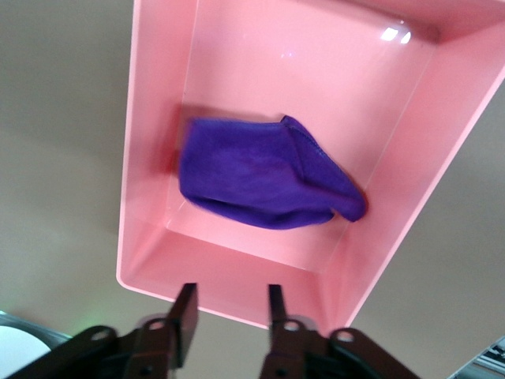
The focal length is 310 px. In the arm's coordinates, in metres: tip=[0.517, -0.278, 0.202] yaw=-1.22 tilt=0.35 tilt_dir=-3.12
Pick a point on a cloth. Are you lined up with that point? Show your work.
Cloth: at (263, 175)
Going straight down, the gripper lands at: (260, 178)
Offset right in the image ≈ 0.003 m
Offset up in the image ≈ 0.003 m
Image right, in the arm's axes = (cos(yaw), sin(yaw)) = (cos(-1.22), sin(-1.22)) = (0.344, -0.939)
Image up, in the arm's axes = (-sin(yaw), cos(yaw)) = (0.939, 0.344)
Move = offset right · image right + offset up · image up = 0.003 · (0.344, -0.939) + 0.003 · (0.939, 0.344) = (0.004, -0.002) m
New position = tip + move = (0.517, -0.278) + (0.004, -0.002) = (0.521, -0.280) m
Length of the move = √(0.004² + (-0.002)²) = 0.004 m
Lined up (within 0.02 m)? 0.004 < 0.02, so yes
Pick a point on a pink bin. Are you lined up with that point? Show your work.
Pink bin: at (390, 80)
Going straight down, the gripper lands at: (260, 178)
Offset right in the image ≈ 0.124 m
Offset up in the image ≈ 0.093 m
Image right, in the arm's axes = (cos(yaw), sin(yaw)) = (cos(-1.22), sin(-1.22)) = (0.344, -0.939)
Image up, in the arm's axes = (-sin(yaw), cos(yaw)) = (0.939, 0.344)
Move = offset right · image right + offset up · image up = 0.124 · (0.344, -0.939) + 0.093 · (0.939, 0.344) = (0.130, -0.084) m
New position = tip + move = (0.517, -0.278) + (0.130, -0.084) = (0.647, -0.362) m
Length of the move = √(0.130² + (-0.084)²) = 0.155 m
Lined up (within 0.02 m)? 0.155 ≥ 0.02, so no
